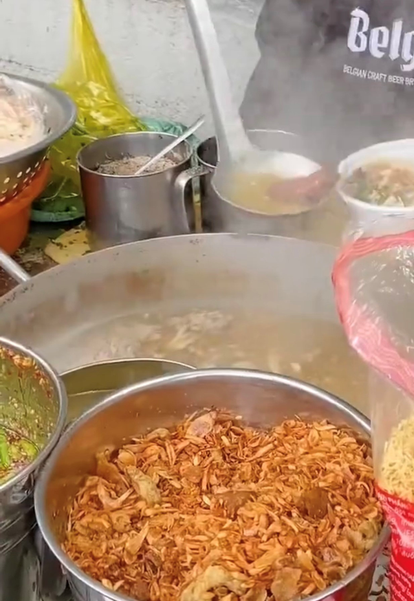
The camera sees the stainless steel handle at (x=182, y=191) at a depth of one hundred twenty-four centimetres.
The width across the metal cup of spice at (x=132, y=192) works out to twelve centimetres.
